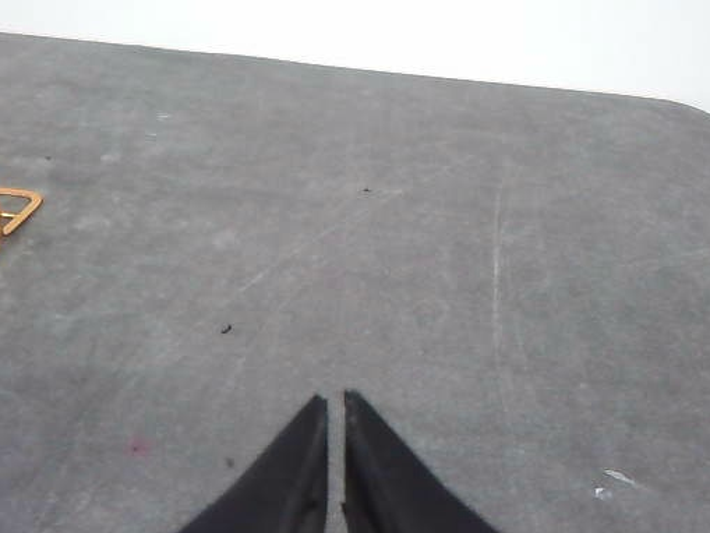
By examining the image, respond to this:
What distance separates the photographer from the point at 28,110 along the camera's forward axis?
19.78 inches

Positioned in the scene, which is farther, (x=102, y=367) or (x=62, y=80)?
(x=62, y=80)

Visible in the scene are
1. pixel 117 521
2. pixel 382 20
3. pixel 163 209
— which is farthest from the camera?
pixel 382 20

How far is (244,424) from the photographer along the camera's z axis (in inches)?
10.32

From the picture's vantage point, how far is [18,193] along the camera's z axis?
39.3 cm

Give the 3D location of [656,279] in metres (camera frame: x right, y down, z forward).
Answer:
(0.184, 0.008, 0.394)

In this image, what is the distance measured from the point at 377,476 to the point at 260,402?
0.192 meters

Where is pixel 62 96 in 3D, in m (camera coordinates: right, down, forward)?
(-0.251, -0.145, 0.535)

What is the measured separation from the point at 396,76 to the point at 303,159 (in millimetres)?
253

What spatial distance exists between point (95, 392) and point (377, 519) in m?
0.220

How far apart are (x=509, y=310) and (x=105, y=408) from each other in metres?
0.213

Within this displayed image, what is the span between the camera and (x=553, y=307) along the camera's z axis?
35.7 centimetres

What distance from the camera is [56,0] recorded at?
0.655 m

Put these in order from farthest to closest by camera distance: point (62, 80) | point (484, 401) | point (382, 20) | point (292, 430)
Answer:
point (382, 20) > point (62, 80) > point (484, 401) > point (292, 430)

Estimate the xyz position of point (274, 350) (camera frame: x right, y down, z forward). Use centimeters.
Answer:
(-3.9, 4.1, 30.2)

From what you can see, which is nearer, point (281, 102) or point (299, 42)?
point (281, 102)

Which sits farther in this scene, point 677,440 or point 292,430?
point 677,440

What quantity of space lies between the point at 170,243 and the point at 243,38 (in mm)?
385

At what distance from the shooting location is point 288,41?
0.678m

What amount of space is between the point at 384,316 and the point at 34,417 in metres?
0.170

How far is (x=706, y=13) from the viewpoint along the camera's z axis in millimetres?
658

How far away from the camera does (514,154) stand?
21.21 inches

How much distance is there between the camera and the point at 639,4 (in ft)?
2.149
